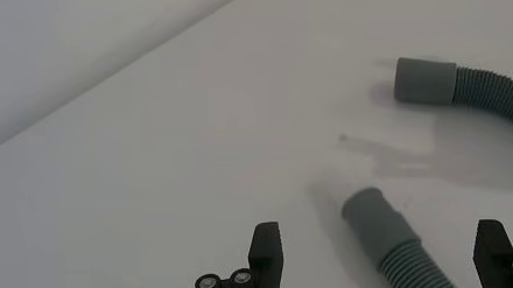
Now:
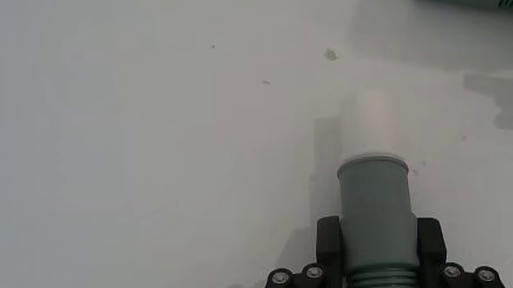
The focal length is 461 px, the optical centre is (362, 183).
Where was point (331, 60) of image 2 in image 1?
[342, 140]
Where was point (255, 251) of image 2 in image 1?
[298, 257]
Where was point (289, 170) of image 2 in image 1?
[318, 207]
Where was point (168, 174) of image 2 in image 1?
[236, 212]
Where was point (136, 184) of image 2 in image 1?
[215, 219]
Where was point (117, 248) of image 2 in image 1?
[203, 259]
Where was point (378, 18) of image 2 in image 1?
[372, 114]
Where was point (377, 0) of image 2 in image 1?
[371, 103]
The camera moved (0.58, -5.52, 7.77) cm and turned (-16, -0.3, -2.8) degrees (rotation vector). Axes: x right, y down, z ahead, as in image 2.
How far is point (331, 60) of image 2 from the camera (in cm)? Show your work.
In image 1: (342, 140)
Lens distortion: small
Corrected for the turn = (342, 140) rotated by (16, 0.3, 2.8) degrees = (349, 2)
Disparity in y = 2 - 60 = -58 px
Pixels from centre = 2 - 183 = -181 px
Depth = (focal length * move down - pixels from centre * move ahead) / disparity = (461 * (-5.52) - (-181) * 7.77) / (-58) = (-2544.72 - (-1406.37)) / (-58) = -1138.35 / (-58) = 19.6 cm
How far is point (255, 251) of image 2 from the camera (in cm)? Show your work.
In image 1: (298, 257)
Lens distortion: small
Corrected for the turn = (298, 257) rotated by (16, 0.3, 2.8) degrees = (300, 124)
Disparity in y = 124 - 251 = -127 px
Pixels from centre = 124 - 183 = -59 px
Depth = (focal length * move down - pixels from centre * move ahead) / disparity = (461 * (-5.52) - (-59) * 7.77) / (-127) = (-2544.72 - (-458.43)) / (-127) = -2086.29 / (-127) = 16.4 cm
